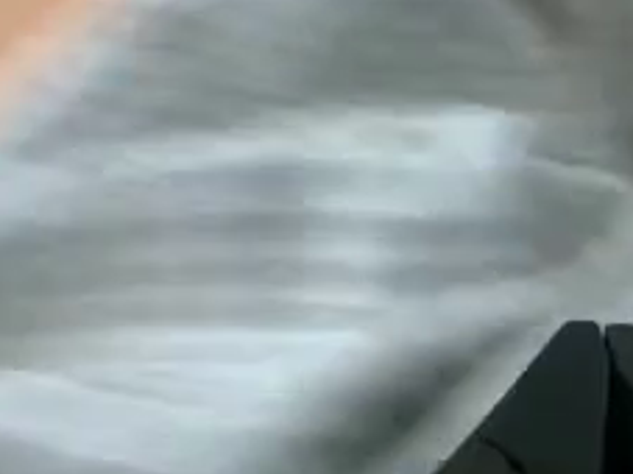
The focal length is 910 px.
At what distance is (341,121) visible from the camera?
147mm

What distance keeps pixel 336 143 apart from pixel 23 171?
0.154ft

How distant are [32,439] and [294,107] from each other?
61mm

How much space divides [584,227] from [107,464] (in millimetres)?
76

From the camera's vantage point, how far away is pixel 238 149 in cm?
14.6

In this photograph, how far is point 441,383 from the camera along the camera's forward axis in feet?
0.424

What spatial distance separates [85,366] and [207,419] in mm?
23

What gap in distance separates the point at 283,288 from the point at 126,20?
1.89 inches

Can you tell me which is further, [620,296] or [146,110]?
[146,110]

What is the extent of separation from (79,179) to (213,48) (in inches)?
1.11

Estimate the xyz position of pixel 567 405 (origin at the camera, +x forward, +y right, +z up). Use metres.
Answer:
(0.078, 0.022, -0.015)

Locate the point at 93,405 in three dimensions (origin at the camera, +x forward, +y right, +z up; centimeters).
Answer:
(14.2, -3.1, -2.4)

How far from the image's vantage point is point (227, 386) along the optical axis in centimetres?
13.6

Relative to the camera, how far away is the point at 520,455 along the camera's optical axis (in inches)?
2.72

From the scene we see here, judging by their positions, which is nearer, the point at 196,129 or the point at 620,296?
the point at 620,296

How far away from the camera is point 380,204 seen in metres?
0.137

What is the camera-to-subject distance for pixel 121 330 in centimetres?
14.7

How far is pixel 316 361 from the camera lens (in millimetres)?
132

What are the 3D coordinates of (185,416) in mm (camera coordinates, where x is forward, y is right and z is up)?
(136, -17, -25)

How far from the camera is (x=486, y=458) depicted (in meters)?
0.069
